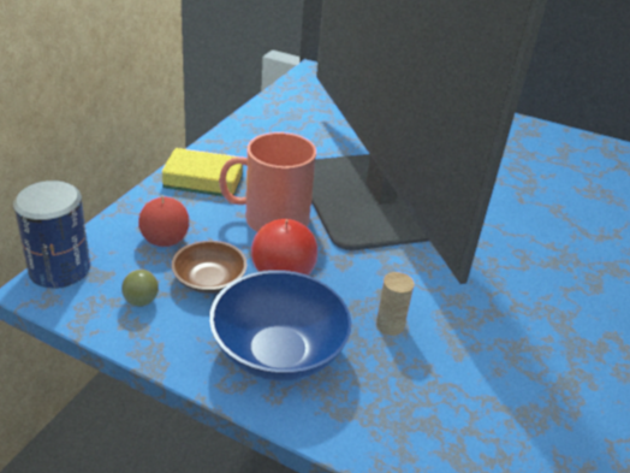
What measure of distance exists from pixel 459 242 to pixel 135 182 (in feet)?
3.243

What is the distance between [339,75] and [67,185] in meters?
0.459

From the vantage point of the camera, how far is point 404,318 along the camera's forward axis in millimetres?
768

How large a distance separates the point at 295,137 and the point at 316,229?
0.128m

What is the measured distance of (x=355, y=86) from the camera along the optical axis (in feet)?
3.194

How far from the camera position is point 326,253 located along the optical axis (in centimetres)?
88.5

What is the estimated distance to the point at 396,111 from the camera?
0.850 m

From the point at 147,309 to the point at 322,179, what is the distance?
352 millimetres

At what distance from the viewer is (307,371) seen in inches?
26.26

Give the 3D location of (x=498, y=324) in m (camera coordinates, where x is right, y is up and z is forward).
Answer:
(0.213, -0.102, 0.809)

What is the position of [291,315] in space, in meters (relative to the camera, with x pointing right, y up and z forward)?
(-0.027, -0.090, 0.776)

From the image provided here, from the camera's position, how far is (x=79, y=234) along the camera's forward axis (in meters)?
0.766

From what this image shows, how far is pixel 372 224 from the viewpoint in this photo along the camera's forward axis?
92.7cm

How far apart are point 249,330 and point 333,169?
0.359 m

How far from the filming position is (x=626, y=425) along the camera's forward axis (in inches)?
27.96

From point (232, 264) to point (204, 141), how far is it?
0.322 metres

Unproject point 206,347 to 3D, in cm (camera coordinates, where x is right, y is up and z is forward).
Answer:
(-11.9, -12.1, 73.8)

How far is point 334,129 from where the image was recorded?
1153 millimetres
